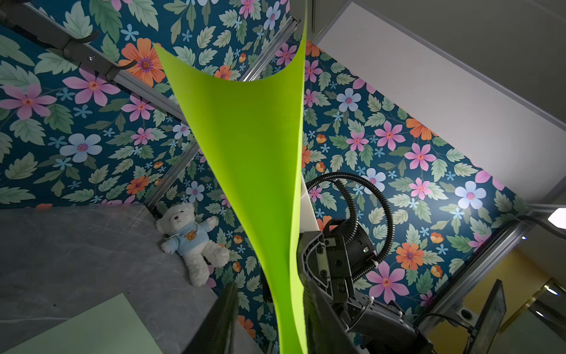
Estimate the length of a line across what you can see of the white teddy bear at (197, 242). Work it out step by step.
Actual span ≈ 29.4 cm
Endpoints: (168, 209), (218, 266)
Apparent span = √((218 − 168)² + (266 − 209)²) = 76 px
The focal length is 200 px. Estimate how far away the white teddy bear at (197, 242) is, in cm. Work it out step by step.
Distance from the camera = focal length × actual span / apparent span = 200 × 29.4 / 76 = 77.4 cm
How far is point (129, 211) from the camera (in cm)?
74.1
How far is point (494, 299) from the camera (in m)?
0.51
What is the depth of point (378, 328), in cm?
37.0
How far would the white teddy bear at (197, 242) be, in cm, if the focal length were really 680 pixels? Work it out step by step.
Distance from the camera = focal length × actual span / apparent span = 680 × 29.4 / 76 = 263.1 cm
